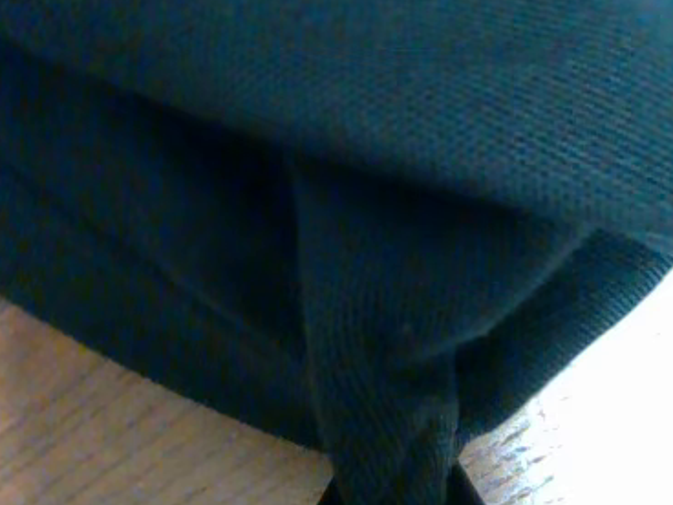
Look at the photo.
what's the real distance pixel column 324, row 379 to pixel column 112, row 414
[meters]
0.04 meters

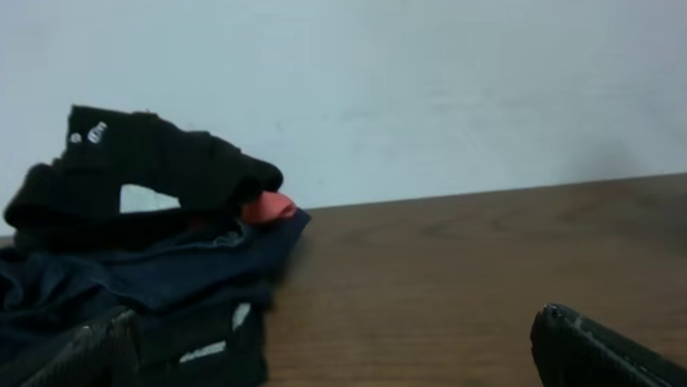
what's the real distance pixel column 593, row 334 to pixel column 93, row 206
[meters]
0.36 meters

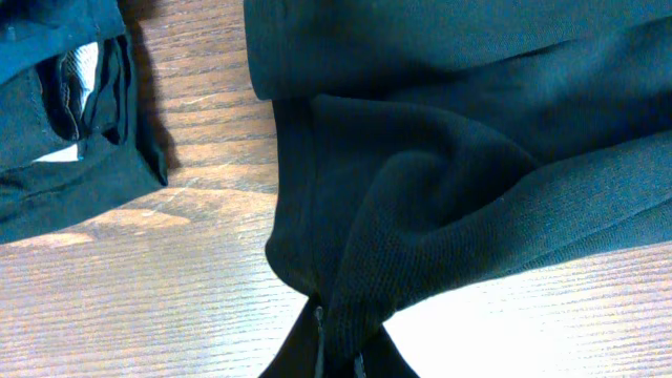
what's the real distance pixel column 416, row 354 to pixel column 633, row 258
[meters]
0.13 meters

